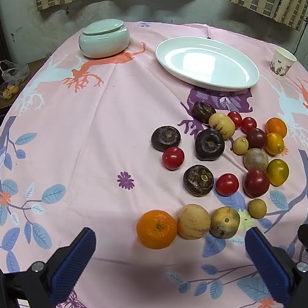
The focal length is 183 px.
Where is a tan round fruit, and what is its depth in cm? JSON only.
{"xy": [194, 222], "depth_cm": 19.8}
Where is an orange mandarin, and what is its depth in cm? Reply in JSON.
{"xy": [156, 229], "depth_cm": 19.2}
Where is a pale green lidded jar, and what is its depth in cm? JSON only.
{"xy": [103, 38], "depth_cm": 32.6}
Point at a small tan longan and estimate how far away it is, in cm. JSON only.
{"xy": [258, 208], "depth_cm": 23.0}
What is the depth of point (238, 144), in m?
0.27
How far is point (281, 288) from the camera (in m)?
0.06
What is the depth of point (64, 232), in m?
0.21
